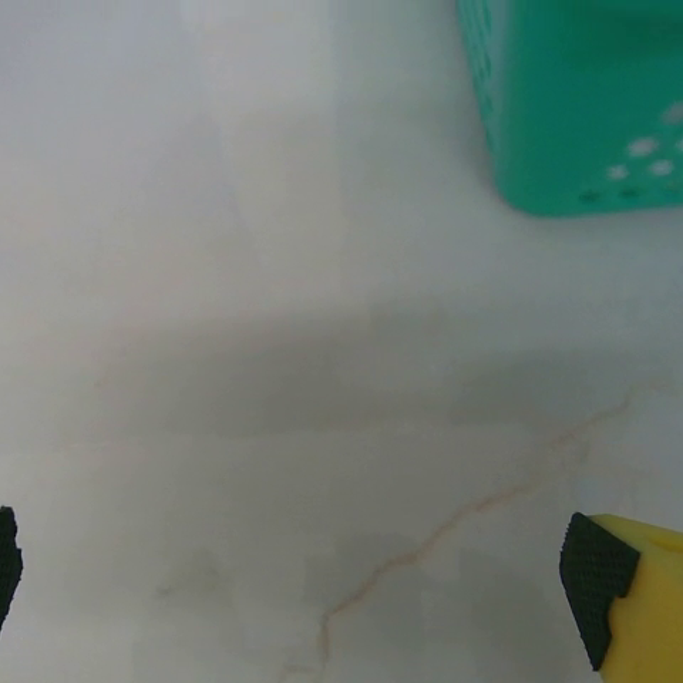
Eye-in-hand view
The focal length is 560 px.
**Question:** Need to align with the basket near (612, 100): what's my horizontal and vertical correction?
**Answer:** Right: 7.2 cm, up: 6.5 cm

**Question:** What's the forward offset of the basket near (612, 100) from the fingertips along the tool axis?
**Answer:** 6.6 cm

